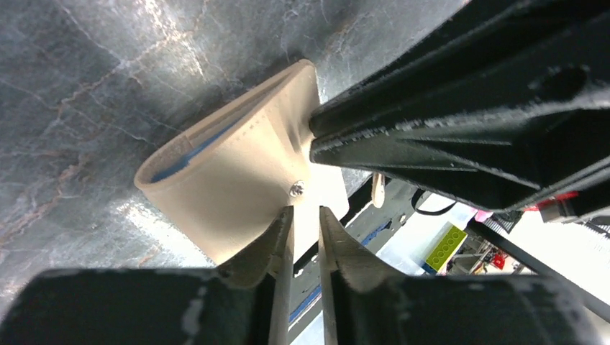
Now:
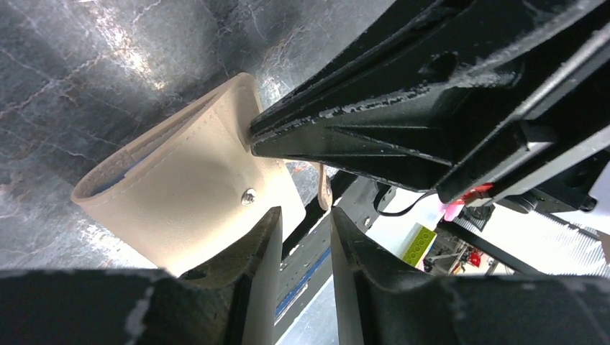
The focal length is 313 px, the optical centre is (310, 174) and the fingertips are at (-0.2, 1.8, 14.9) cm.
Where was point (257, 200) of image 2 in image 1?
[307, 193]
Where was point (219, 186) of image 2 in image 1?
[273, 177]
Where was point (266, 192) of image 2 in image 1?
[316, 186]
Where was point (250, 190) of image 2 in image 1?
[299, 182]
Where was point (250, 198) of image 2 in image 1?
[299, 190]
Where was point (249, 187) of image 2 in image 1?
[299, 179]
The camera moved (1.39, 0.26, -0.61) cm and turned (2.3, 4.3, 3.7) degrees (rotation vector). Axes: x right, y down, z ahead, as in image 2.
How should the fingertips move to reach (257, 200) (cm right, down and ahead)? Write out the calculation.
Same point in image 1: (307, 193)
Lens distortion: small
Corrected for the turn = (307, 193) rotated by (-2.3, -4.3, -3.7) degrees = (285, 207)
Disparity in x = 285 - 257 = 28 px
Pixels from centre = 285 - 310 = -25 px
Depth = (focal length * move right - pixels from centre * move ahead) / disparity = (313 * 1.39 - (-25) * (-0.61)) / 28 = (435.07 - 15.25) / 28 = 419.82 / 28 = 15.0 cm
Right of the camera = (x - centre x) * depth / focal length = (257 - 310) * 15.0 / 313 = -2.5 cm
Down from the camera = (y - centre y) * depth / focal length = (200 - 174) * 15.0 / 313 = 1.2 cm
Offset = (right, down, depth) - fingertips = (-2.5, 1.2, 15.0) - (-0.2, 1.8, 14.9) = (-2.3, -0.6, 0.1) cm
If I closed now, would that point be between the fingertips? maybe
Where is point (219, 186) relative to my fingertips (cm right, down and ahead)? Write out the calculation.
Same point in image 1: (273, 177)
Lens distortion: small
Corrected for the turn = (273, 177) rotated by (-2.3, -4.3, -3.7) degrees = (250, 193)
Disparity in x = 250 - 219 = 31 px
Pixels from centre = 250 - 310 = -60 px
Depth = (focal length * move right - pixels from centre * move ahead) / disparity = (313 * 1.39 - (-60) * (-0.61)) / 31 = (435.07 - 36.6) / 31 = 398.47 / 31 = 12.9 cm
Right of the camera = (x - centre x) * depth / focal length = (219 - 310) * 12.9 / 313 = -3.8 cm
Down from the camera = (y - centre y) * depth / focal length = (186 - 174) * 12.9 / 313 = 0.5 cm
Offset = (right, down, depth) - fingertips = (-3.8, 0.5, 12.9) - (-0.2, 1.8, 14.9) = (-3.6, -1.3, -2.0) cm
If I closed now, would that point be between the fingertips? no
